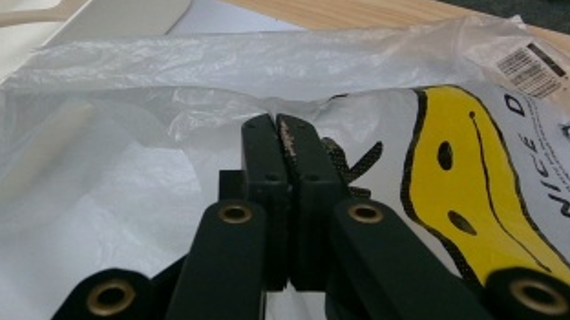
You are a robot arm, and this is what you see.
Let me know the depth of the barcode label at (527,66). Roughly is fine. Say it as you would aloud.
Two hundred seventy-eight millimetres.
Could you tell me whether the barcode label at (527,66) would fit into a gap 17 millimetres wide? (Y/N)
N.
How far off is the plastic bag at (97,143) from whoever took this picture? Roughly is fine. Say it as you would aloud.
Three hundred twelve millimetres.
Please determine how far apart the plastic bag at (97,143) and the barcode label at (527,66) are. Roughly is fine. Say it as you would aloud.
Three hundred twenty-one millimetres.
